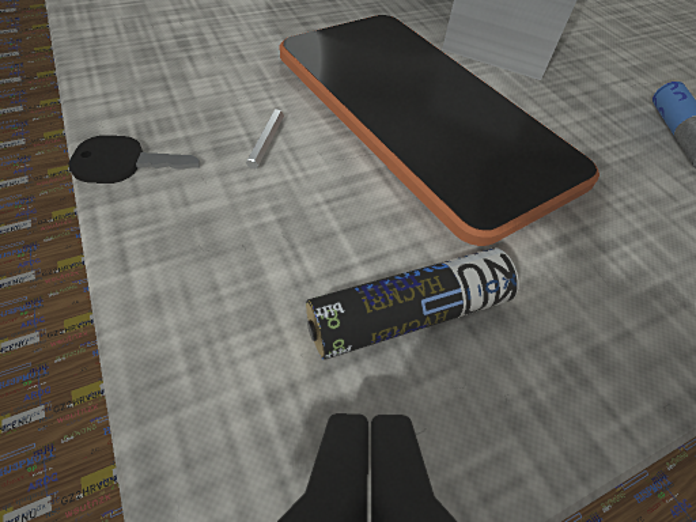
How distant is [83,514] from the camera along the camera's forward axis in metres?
0.833

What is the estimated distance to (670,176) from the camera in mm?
198

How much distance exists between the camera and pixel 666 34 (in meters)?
0.282

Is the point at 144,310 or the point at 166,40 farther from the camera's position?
the point at 166,40

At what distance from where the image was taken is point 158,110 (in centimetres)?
20.2

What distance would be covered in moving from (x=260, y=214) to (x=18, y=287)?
123.7 cm

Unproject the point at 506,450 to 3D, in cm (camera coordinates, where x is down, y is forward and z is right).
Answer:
(5.2, 12.2, 4.4)

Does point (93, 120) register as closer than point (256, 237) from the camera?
No

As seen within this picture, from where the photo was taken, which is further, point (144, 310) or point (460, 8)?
point (460, 8)

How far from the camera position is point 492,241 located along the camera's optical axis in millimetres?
163

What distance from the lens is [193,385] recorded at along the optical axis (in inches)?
5.01

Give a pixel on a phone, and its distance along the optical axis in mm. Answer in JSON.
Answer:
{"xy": [439, 128], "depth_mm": 194}

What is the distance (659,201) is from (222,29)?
23.7cm

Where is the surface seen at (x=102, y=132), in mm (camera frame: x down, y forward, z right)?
(-55, 190, -106)

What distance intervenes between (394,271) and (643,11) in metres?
0.291

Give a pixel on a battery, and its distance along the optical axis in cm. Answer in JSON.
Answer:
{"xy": [409, 302], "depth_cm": 12.9}

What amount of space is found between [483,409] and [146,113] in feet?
0.607

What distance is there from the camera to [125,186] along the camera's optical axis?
0.564 feet

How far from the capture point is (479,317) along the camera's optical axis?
0.147m

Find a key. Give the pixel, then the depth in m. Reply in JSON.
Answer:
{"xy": [118, 159], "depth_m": 0.176}
